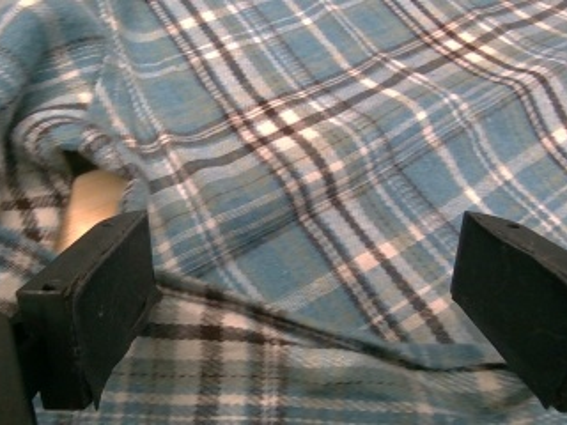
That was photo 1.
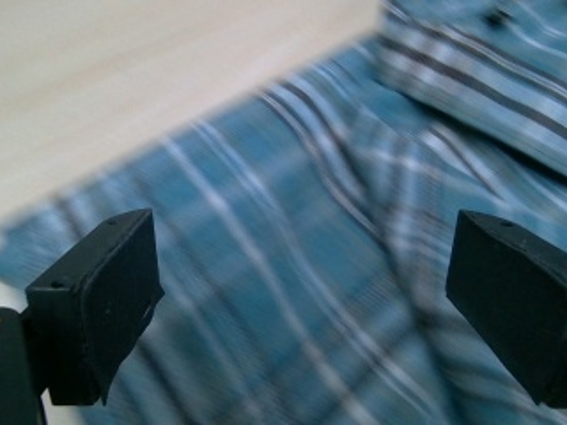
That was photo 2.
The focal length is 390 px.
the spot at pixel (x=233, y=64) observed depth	20.4 centimeters
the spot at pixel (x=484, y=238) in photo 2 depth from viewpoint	8.2 centimeters
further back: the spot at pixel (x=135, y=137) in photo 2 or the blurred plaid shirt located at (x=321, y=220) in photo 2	The spot at pixel (x=135, y=137) in photo 2
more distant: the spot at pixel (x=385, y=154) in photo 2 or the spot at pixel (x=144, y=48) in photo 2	The spot at pixel (x=144, y=48) in photo 2
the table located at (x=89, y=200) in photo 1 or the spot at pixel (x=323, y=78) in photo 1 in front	The table located at (x=89, y=200) in photo 1
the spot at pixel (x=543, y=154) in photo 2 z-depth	15.0 centimeters
